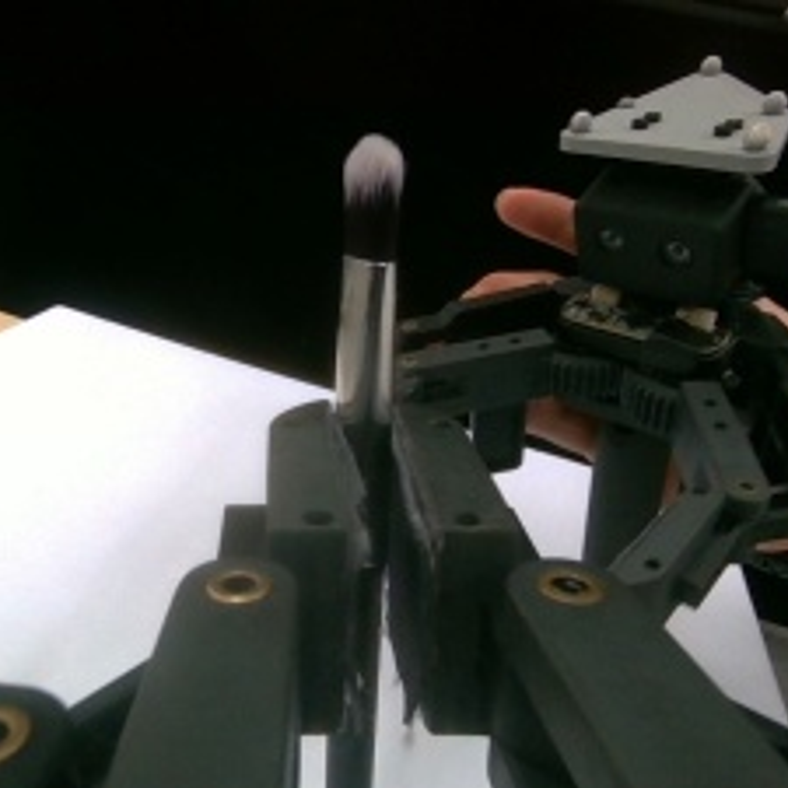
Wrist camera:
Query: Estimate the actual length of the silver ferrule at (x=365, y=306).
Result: 0.020 m.
